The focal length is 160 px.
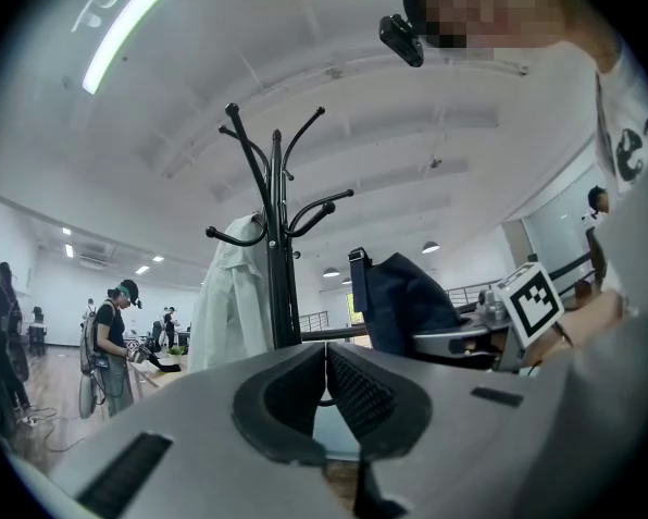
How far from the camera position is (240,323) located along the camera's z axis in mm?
339

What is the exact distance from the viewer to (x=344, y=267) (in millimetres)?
6326

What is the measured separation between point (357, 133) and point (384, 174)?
1189mm

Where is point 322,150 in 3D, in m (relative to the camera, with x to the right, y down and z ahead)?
(-0.024, -1.785, 2.396)

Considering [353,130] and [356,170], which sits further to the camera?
[356,170]

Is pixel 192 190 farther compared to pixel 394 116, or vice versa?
pixel 192 190

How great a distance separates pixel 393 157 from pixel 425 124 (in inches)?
32.12

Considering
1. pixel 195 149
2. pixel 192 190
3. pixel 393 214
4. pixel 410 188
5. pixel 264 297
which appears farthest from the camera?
pixel 393 214

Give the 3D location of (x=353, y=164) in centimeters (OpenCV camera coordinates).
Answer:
(55.6, -175.4, 276.4)

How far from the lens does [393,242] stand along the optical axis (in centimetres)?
569.6

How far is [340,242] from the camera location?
5465 millimetres

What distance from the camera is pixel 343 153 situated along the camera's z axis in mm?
2499

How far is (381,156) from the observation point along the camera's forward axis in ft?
8.490

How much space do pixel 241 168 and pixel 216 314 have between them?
2872 mm

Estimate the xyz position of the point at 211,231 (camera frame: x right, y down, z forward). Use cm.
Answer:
(-20.8, -5.2, 26.6)

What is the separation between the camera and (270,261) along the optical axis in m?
0.299

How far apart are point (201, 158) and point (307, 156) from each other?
1.701 metres

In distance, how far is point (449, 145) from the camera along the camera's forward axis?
220.8 cm

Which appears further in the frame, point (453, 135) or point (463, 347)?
point (453, 135)

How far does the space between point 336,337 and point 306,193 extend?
306.3 centimetres

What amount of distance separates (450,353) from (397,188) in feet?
13.083

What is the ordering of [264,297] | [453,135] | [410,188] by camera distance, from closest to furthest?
[264,297], [453,135], [410,188]

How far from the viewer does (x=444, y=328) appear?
0.601ft
